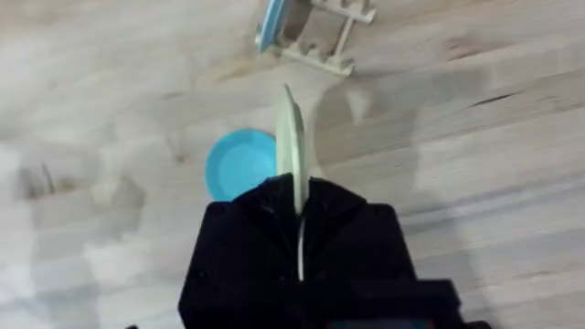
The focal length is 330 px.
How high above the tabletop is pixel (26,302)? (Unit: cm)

0.0

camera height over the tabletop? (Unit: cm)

43.4

